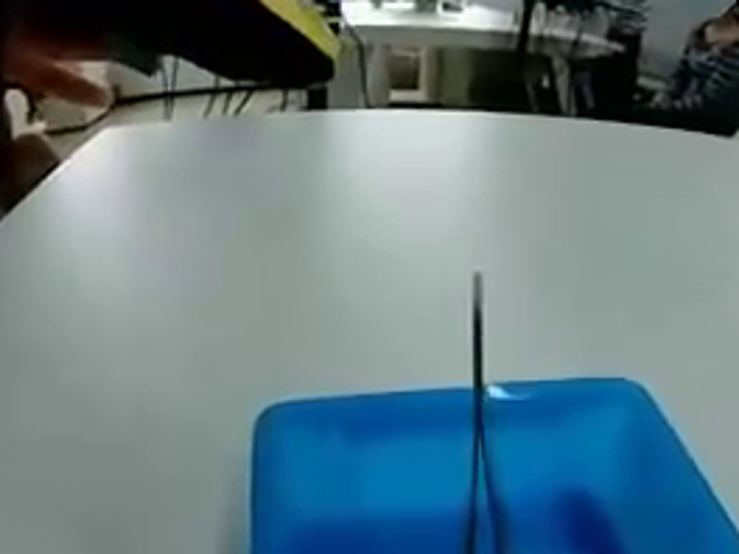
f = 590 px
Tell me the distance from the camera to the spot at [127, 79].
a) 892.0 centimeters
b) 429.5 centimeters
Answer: b
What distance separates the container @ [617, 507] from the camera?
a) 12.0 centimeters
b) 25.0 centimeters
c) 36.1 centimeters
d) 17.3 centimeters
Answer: d
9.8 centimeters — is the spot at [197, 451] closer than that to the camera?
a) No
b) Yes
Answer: a
